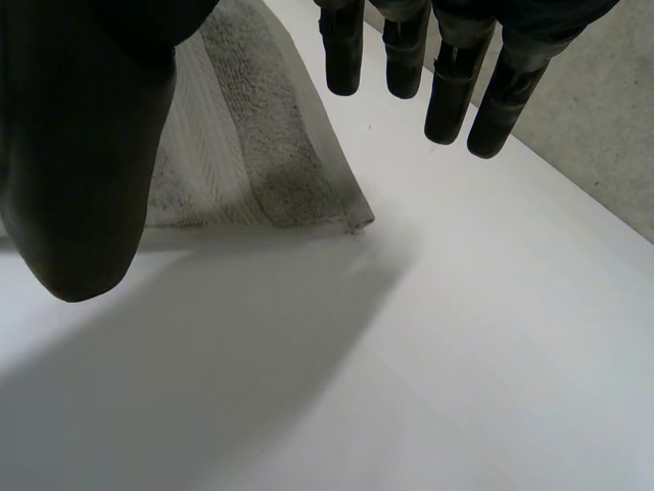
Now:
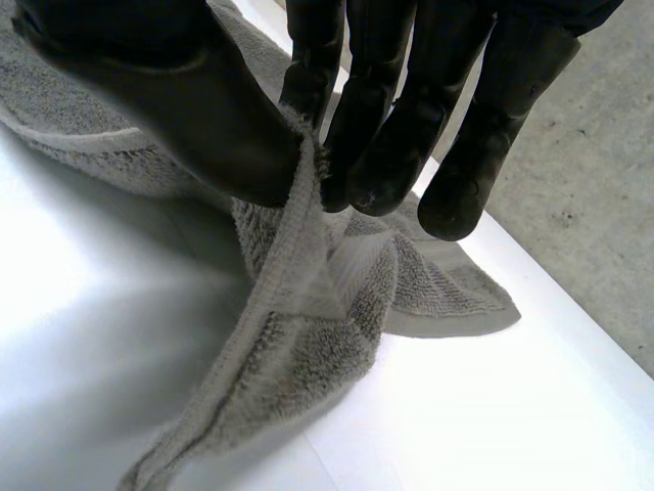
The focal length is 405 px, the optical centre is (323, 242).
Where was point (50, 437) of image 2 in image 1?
[72, 324]
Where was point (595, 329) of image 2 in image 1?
[556, 175]
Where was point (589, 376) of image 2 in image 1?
[553, 214]
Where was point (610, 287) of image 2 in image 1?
[567, 133]
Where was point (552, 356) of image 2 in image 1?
[519, 201]
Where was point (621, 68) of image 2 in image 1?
out of view
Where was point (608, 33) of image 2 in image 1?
out of view
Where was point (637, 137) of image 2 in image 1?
out of view
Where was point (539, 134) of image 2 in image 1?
out of view
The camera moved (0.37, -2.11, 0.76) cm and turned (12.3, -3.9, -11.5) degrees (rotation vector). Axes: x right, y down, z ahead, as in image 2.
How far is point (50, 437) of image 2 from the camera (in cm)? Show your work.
Match in image 1: (72, 324)
Lens distortion: small
Without the rotation = (72, 324) rotated by (-12.3, 3.9, 11.5) degrees = (76, 362)
Disparity in y = 362 - 437 = -75 px
Pixels from centre = 362 - 242 = 120 px
Depth = (focal length * move down - pixels from centre * move ahead) / disparity = (405 * (-2.11) - 120 * 0.76) / (-75) = (-854.55 - 91.2) / (-75) = -945.75 / (-75) = 12.6 cm
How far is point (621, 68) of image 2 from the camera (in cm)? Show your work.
Match in image 1: out of view, so can't triangulate
Depth by eye ≈ 51.8 cm
